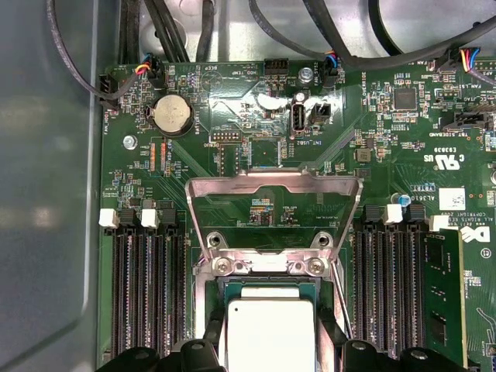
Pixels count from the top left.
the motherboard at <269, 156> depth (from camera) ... 6.4in
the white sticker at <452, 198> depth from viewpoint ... 6.2in
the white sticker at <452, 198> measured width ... 0.5in
